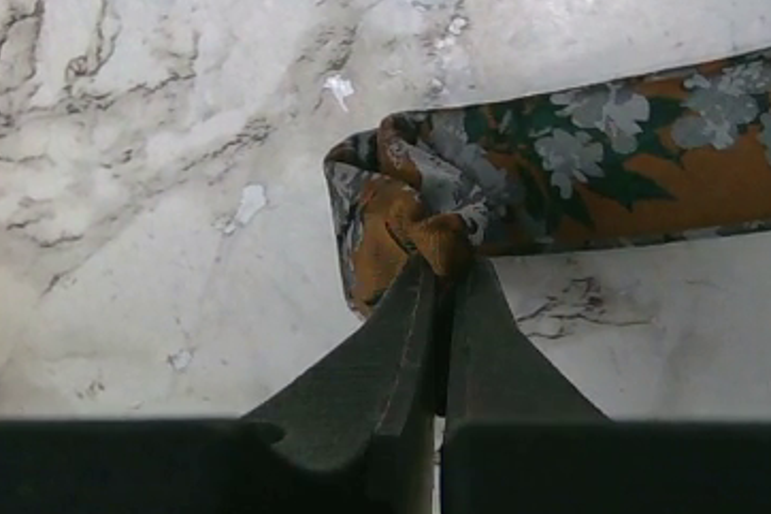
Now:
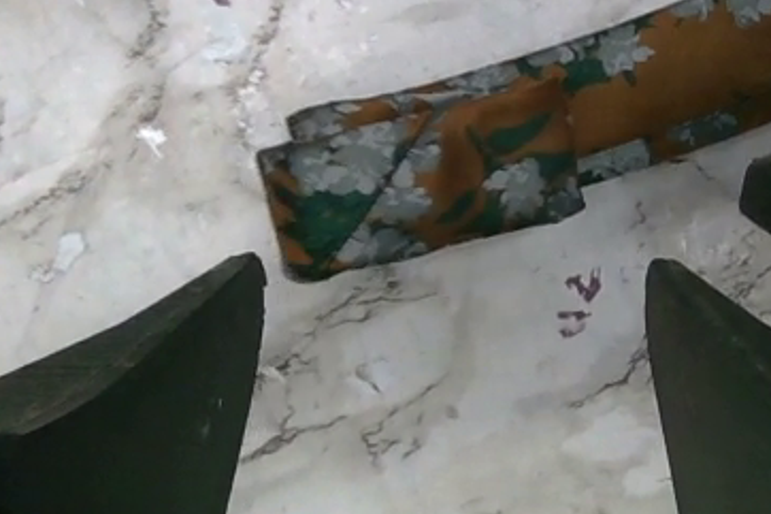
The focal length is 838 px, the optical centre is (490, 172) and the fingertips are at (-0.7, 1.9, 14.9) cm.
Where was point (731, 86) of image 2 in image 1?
out of view
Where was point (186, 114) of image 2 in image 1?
[377, 64]
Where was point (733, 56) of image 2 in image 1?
out of view
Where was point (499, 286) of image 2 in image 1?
[733, 328]
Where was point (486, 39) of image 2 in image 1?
out of view
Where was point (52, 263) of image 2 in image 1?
[234, 214]
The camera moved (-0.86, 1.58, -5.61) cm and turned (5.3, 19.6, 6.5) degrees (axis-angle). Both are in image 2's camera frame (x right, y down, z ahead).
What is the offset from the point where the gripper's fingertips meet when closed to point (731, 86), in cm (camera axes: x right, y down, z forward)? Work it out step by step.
Same point in image 1: out of view, so can't triangulate
Estimated depth ≈ 22.7 cm
Right of the camera = (x - centre x) × depth / focal length = (731 - 490) × 22.7 / 838 = 6.5 cm
Down from the camera = (y - centre y) × depth / focal length = (86 - 172) × 22.7 / 838 = -2.3 cm
From the fingertips = (right, down, depth) - fingertips = (6.5, -2.3, 22.7) - (-0.7, 1.9, 14.9) = (7.2, -4.2, 7.8) cm
Between the fingers? no
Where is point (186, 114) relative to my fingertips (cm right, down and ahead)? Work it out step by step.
Same point in image 1: (377, 64)
Lens distortion: small
Corrected for the turn = (377, 64) rotated by (-5.3, -19.6, -6.5) degrees = (52, 167)
Shift in x = 52 - 186 = -134 px
Pixels from centre = 52 - 490 = -438 px
Depth = (focal length × move right - pixels from centre × move ahead) / shift = (838 × (-0.86) - (-438) × (-5.61)) / (-134) = (-720.68 - 2457.18) / (-134) = -3177.86 / (-134) = 23.7 cm
Right of the camera = (x - centre x) × depth / focal length = (186 - 490) × 23.7 / 838 = -8.6 cm
Down from the camera = (y - centre y) × depth / focal length = (114 - 172) × 23.7 / 838 = -1.6 cm
From the fingertips = (right, down, depth) - fingertips = (-8.6, -1.6, 23.7) - (-0.7, 1.9, 14.9) = (-7.9, -3.5, 8.8) cm
Between the fingers? no
